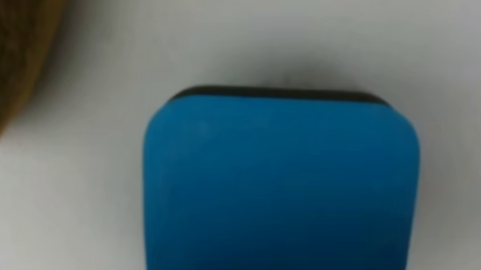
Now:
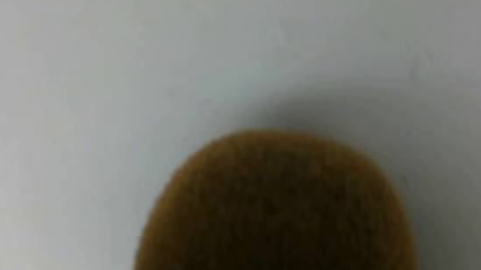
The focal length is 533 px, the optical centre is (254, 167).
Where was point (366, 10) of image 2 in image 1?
out of view
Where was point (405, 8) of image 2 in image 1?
out of view
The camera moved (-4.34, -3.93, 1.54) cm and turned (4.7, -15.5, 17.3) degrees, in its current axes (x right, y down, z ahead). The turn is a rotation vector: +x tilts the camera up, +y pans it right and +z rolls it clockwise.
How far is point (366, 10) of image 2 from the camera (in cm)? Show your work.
Match in image 1: out of view, so can't triangulate
Depth ~ 12.9 cm
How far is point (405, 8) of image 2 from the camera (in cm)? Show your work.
Match in image 1: out of view, so can't triangulate
Depth ~ 12.7 cm
